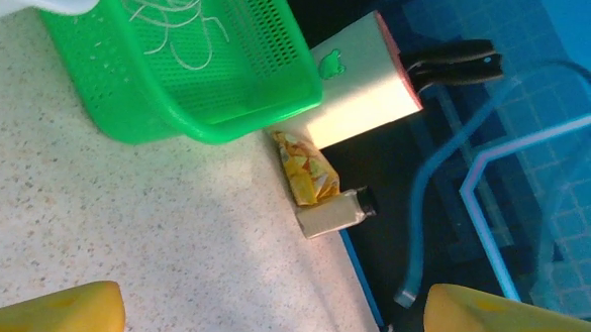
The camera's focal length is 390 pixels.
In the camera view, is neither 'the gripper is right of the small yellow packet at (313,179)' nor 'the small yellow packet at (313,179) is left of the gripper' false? no
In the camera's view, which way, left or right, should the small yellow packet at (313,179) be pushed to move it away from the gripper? right
